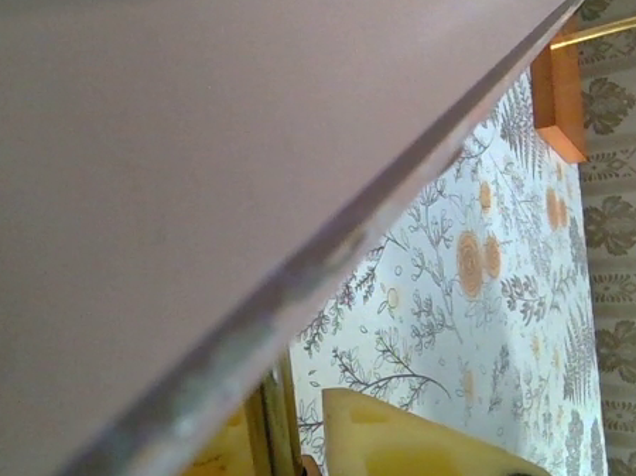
Figure out whether the point at (467,445) or the point at (616,461) is nearer the camera. Answer in a sentence.

It's the point at (467,445).

The point at (493,154) — depth? Answer in a sentence.

The camera is 37.9 cm from the point at (493,154).

Camera-to-point at (438,399) range? Answer in a sentence.

It's 27.6 cm away.

how far between the point at (467,445) and the point at (616,461)
Answer in a sentence.

I get 67.6 cm.

For this image, determine the depth of the point at (409,329). Tell me briefly.

Close to 25.5 cm.

